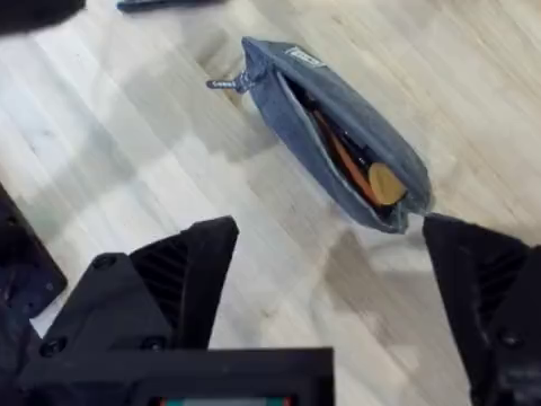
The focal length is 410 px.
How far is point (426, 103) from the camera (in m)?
0.42
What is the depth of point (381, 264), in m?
0.42
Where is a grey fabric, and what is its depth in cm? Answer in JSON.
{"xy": [278, 61], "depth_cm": 35.3}
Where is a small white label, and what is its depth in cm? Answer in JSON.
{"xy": [311, 61], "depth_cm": 39.5}
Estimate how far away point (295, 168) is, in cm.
44.3
